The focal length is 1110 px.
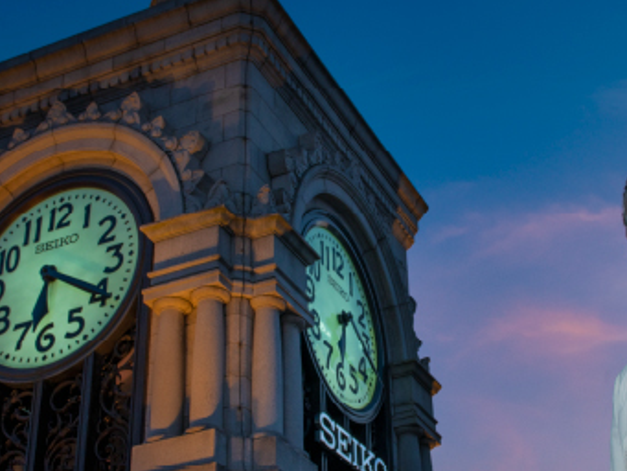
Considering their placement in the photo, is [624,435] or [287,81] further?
[287,81]

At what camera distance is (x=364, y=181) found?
65.5ft

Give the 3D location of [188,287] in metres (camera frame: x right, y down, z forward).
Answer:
(-1.60, 0.67, 14.41)

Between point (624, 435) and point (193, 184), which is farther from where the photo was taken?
point (193, 184)

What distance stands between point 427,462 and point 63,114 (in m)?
8.39

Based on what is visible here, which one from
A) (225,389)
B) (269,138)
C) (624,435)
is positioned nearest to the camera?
(624,435)

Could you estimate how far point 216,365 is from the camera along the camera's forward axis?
13.9 metres

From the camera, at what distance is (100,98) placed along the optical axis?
17378 mm

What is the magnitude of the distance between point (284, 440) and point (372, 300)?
19.9ft

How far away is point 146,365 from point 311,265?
3362 millimetres

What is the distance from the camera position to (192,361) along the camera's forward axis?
14146mm

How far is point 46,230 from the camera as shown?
16834 mm

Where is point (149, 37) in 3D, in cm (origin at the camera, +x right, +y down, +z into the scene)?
(-248, -301, 1707)

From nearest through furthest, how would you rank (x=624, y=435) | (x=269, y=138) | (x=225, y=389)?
(x=624, y=435) → (x=225, y=389) → (x=269, y=138)

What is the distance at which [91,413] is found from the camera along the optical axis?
1494 cm

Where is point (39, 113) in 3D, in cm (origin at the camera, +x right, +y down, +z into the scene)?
(-431, -193, 1782)

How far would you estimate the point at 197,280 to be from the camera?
14.4 m

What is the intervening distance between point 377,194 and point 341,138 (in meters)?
1.73

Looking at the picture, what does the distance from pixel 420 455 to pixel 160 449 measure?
21.8 feet

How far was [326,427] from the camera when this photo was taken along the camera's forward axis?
15.9 m

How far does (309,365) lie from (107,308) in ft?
9.77

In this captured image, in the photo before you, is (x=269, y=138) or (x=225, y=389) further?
(x=269, y=138)

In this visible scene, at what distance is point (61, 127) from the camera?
673 inches
